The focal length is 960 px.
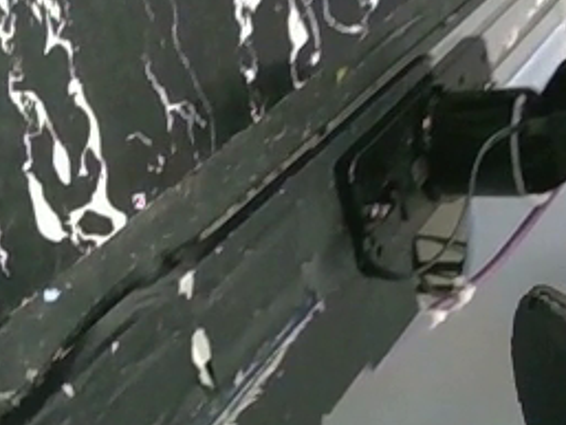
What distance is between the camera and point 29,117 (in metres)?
0.314

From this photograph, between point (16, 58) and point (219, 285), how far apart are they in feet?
0.471

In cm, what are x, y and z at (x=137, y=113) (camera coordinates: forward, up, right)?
(35.9, 3.8, -5.5)

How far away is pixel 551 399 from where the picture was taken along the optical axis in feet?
0.436

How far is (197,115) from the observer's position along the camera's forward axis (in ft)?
1.274

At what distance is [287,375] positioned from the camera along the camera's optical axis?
449 millimetres

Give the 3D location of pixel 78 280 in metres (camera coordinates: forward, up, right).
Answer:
(0.337, -0.024, -0.073)

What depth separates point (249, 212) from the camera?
0.430 metres

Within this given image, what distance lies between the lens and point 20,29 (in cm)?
31.0

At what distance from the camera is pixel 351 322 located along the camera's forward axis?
1.633 ft

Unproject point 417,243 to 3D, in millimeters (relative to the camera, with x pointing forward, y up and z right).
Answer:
(549, -17, 76)

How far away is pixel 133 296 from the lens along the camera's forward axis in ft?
1.198

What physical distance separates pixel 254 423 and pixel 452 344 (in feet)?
0.719

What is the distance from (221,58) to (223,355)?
127mm

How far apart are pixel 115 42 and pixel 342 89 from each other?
6.61 inches

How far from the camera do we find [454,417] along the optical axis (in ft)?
2.006
